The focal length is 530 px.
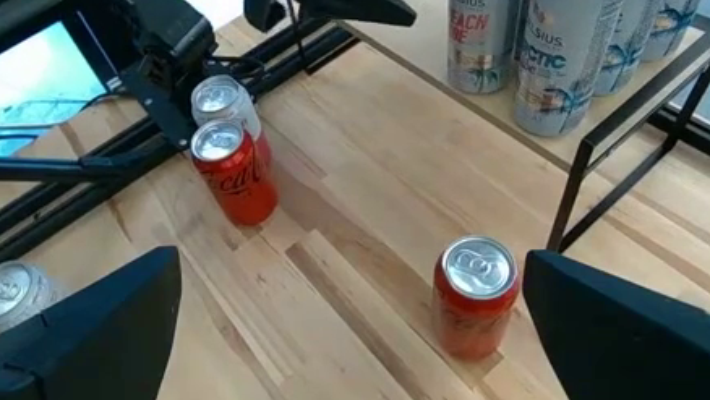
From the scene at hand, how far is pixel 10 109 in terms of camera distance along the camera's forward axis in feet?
7.005

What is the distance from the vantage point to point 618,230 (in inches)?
21.40

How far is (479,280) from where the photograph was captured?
0.398 m

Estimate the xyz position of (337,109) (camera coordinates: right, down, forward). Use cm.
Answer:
(-2.3, -12.0, 68.9)

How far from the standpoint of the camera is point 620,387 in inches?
3.30

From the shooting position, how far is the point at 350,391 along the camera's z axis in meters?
0.485

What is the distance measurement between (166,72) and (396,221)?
316 millimetres

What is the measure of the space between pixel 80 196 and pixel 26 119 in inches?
71.27

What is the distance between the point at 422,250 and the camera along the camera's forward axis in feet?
1.829

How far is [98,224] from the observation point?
2.062 feet

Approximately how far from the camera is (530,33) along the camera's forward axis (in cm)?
36.9

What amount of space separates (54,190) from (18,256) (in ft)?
0.307

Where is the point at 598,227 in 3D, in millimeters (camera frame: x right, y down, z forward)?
(245, 27, 548)

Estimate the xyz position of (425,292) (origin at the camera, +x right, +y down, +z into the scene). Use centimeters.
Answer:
(6.9, 9.1, 53.2)

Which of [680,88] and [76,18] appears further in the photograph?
[76,18]

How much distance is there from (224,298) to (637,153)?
0.475 meters

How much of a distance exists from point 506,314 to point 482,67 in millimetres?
202

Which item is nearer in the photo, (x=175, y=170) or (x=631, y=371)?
(x=631, y=371)

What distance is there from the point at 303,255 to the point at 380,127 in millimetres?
197

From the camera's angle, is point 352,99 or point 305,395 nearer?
point 305,395

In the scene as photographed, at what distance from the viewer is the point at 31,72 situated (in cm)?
227.0

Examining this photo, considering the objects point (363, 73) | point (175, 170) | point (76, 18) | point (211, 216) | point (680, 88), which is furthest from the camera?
point (76, 18)

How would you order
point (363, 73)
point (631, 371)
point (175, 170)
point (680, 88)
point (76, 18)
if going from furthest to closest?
1. point (76, 18)
2. point (363, 73)
3. point (175, 170)
4. point (680, 88)
5. point (631, 371)
